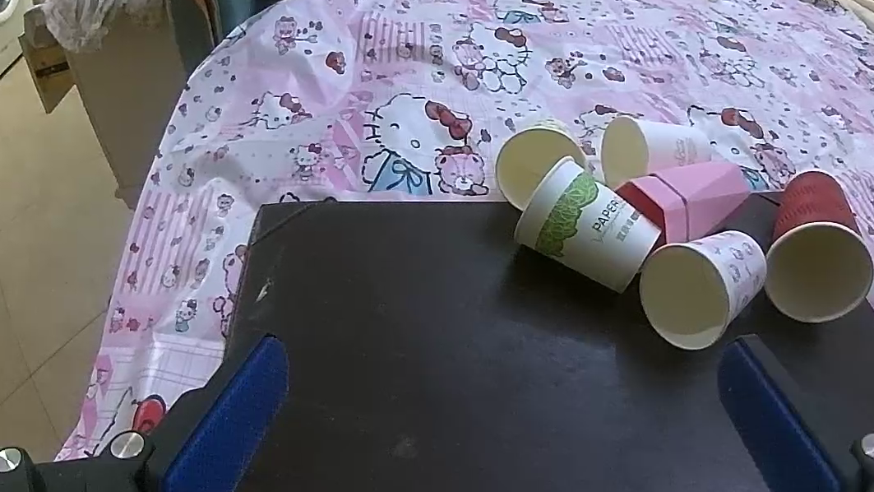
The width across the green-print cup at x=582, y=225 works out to 5.8 cm.
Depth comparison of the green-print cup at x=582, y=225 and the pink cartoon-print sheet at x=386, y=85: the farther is the pink cartoon-print sheet.
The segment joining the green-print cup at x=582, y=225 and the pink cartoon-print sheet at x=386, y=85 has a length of 29.6 cm.
